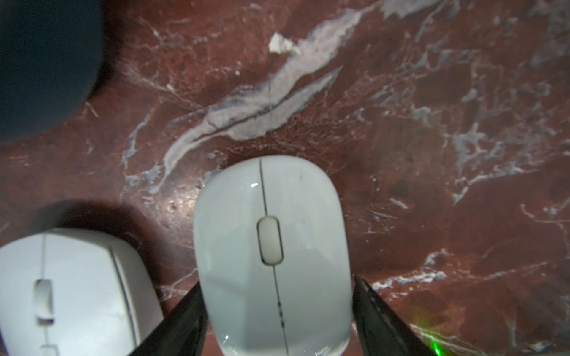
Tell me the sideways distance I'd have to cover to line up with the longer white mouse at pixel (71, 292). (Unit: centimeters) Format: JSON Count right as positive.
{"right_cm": -8.3}

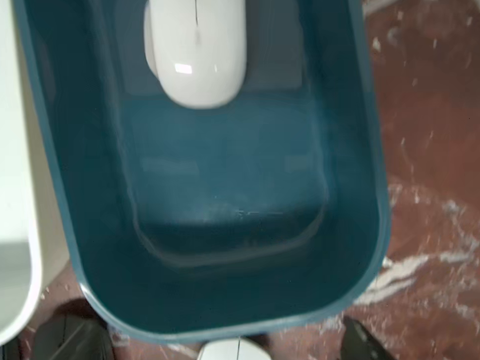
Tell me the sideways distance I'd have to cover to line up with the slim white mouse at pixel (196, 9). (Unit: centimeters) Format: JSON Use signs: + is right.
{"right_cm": -1.6}

